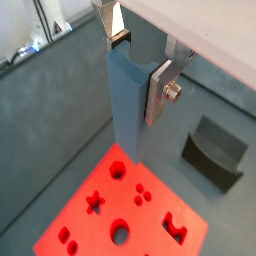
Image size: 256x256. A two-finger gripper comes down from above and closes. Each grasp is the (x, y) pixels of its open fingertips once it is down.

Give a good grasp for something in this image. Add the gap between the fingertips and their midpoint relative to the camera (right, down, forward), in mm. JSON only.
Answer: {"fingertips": [[188, 163], [209, 151]], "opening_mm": 62, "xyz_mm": [176, 51, 370]}

